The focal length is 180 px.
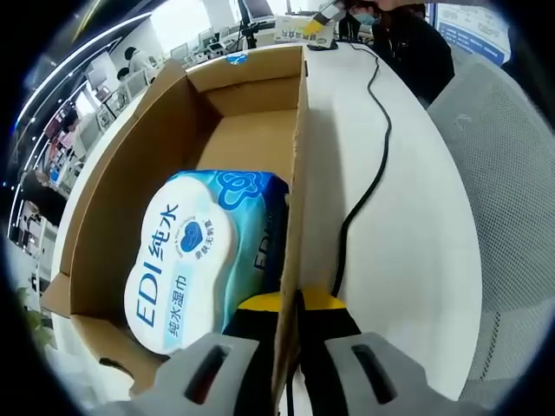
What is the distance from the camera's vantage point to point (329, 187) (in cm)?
15.5

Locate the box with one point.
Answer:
(299, 174)

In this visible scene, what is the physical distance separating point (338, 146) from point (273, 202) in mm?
110

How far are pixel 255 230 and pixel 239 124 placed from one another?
179 millimetres

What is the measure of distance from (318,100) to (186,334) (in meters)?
0.28

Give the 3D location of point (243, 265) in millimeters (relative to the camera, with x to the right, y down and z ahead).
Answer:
(-22, 26, 84)

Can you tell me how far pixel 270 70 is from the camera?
0.16 m

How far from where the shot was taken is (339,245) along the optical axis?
0.432 ft

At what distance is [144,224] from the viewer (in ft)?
0.30

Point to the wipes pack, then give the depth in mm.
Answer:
(187, 264), 76 mm

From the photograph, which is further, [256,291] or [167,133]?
[167,133]

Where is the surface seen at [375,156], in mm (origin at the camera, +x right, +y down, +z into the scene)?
(89, -56, 165)

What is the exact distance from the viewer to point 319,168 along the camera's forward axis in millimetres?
166

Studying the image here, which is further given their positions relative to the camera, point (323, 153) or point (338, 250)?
point (323, 153)

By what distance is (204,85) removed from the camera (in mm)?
175

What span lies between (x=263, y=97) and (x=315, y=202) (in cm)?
15.5

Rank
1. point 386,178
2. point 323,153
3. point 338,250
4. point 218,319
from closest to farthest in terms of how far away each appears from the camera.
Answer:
point 218,319, point 338,250, point 386,178, point 323,153

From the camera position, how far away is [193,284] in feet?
0.24

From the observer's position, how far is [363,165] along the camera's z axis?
0.16m
